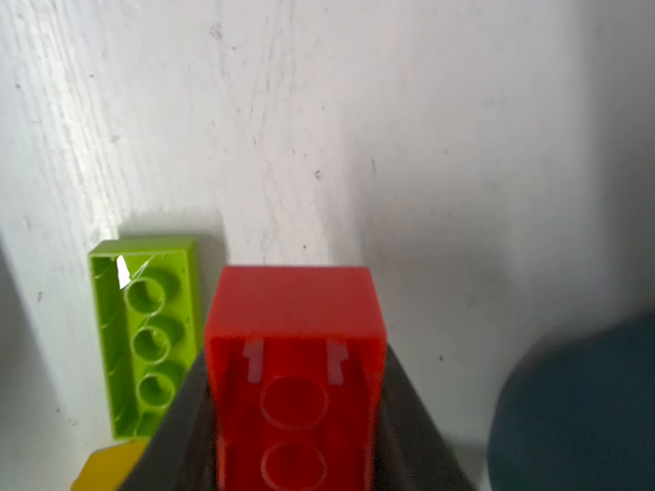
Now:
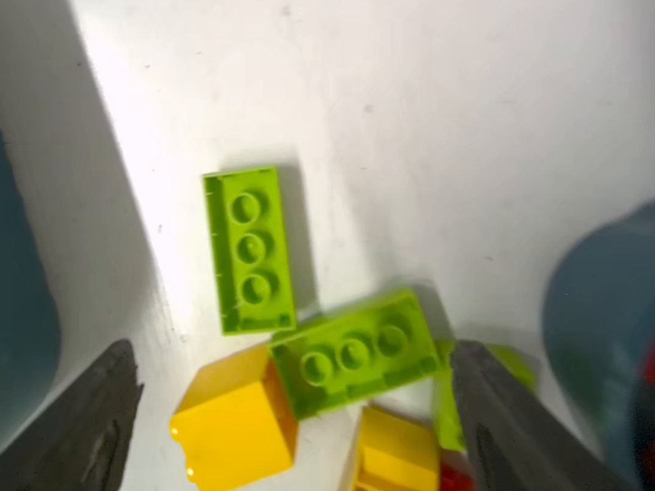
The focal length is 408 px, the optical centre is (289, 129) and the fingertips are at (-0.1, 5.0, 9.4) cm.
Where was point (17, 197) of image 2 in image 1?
out of view
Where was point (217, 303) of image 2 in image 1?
[107, 404]
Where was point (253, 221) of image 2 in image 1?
[156, 311]
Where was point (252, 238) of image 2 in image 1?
[154, 330]
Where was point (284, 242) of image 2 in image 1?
[195, 334]
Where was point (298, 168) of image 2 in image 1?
[221, 239]
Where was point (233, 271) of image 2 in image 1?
[130, 366]
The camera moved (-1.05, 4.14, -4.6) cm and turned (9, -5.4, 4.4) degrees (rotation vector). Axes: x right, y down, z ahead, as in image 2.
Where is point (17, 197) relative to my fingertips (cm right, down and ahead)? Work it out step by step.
In image 1: out of view, so can't triangulate
Estimated depth: about 18.4 cm
Right of the camera: about -12.4 cm
Down from the camera: about 2.9 cm
From the fingertips = (right, down, depth) - fingertips = (-12.4, 2.9, 18.4) - (-0.1, 5.0, 9.4) = (-12.3, -2.1, 9.0) cm
Would closing now pinch that exact spot? no
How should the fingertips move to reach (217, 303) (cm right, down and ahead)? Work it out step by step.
In image 1: (107, 404)
Lens distortion: small
Without the rotation = (107, 404) rotated by (-9, 5.4, -4.4) degrees = (157, 510)
Parallax in y = 510 - 303 = 207 px
Pixels from centre = 510 - 129 = 381 px
Depth = (focal length * move down - pixels from centre * move ahead) / parallax = (408 * 4.14 - 381 * (-4.6)) / 207 = (1689.12 - (-1752.6)) / 207 = 3441.72 / 207 = 16.6 cm
Right of the camera: about -3.0 cm
Down from the camera: about 6.7 cm
From the fingertips = (right, down, depth) - fingertips = (-3.0, 6.7, 16.6) - (-0.1, 5.0, 9.4) = (-2.9, 1.7, 7.2) cm
Would closing now pinch that exact spot? no
